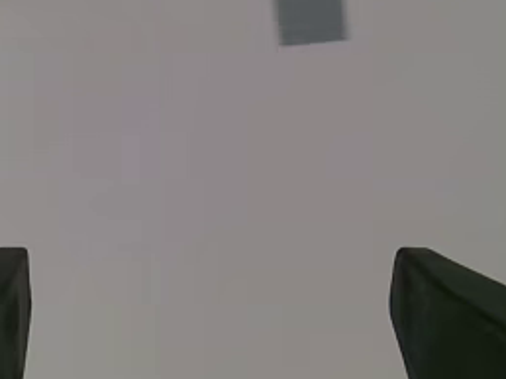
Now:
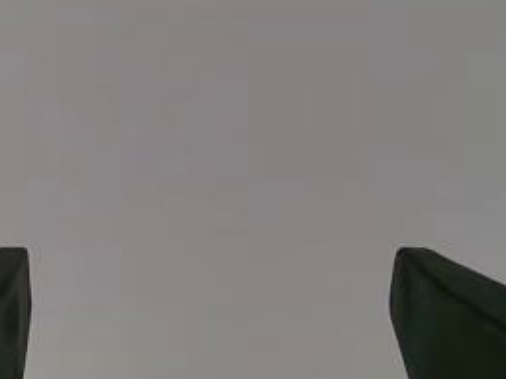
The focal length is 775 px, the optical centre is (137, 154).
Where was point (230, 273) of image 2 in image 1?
out of view
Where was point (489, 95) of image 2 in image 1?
[200, 307]
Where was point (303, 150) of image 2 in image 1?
[74, 356]
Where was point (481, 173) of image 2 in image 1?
[203, 364]
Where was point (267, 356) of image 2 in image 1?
out of view
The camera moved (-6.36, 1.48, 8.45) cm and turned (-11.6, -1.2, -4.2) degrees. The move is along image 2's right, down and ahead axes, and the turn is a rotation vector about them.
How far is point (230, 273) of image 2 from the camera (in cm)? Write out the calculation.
In image 1: out of view, so can't triangulate
Depth by eye ≈ 21.1 cm
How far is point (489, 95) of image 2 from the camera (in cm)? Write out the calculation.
In image 1: (200, 307)
Lens distortion: small
Corrected for the turn = (200, 307) rotated by (11.6, 1.2, 4.2) degrees = (210, 153)
Disparity in x = 210 − 489 = -279 px
Pixels from centre = 210 − 137 = 73 px
Depth = (focal length × move right − pixels from centre × move ahead) / disparity = (775 × (-6.36) − 73 × 8.45) / (-279) = (-4929 − 616.85) / (-279) = -5545.85 / (-279) = 19.9 cm
